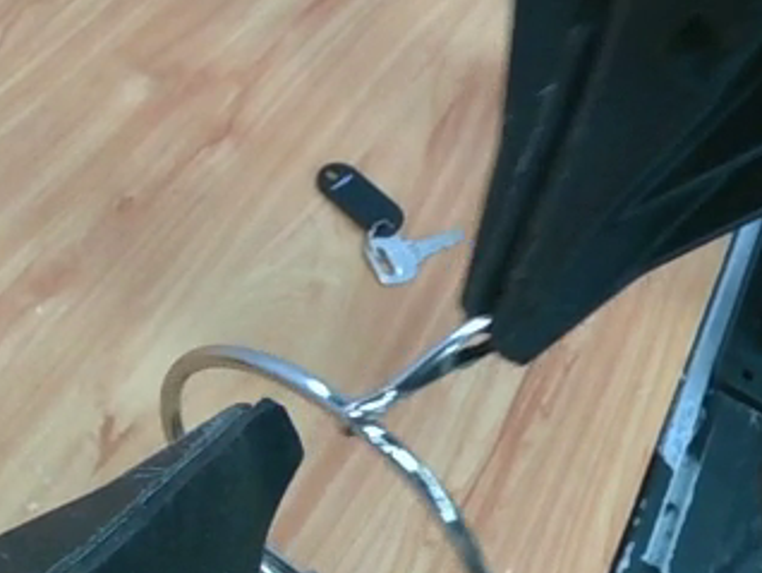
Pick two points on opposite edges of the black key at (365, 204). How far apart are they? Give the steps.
Actual size ~ 4.7 cm
Edge pixels: (324, 166), (394, 231)
Size in the image = sqrt((394 - 324)**2 + (231 - 166)**2) = 96 px
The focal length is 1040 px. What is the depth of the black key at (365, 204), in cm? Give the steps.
Depth = focal length * actual size / size in the image = 1040 * 4.7 / 96 = 50.9 cm
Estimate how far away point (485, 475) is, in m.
0.45
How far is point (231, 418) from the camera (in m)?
0.13
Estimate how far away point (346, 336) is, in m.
0.46
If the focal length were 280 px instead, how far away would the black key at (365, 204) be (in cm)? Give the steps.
Depth = focal length * actual size / size in the image = 280 * 4.7 / 96 = 13.7 cm
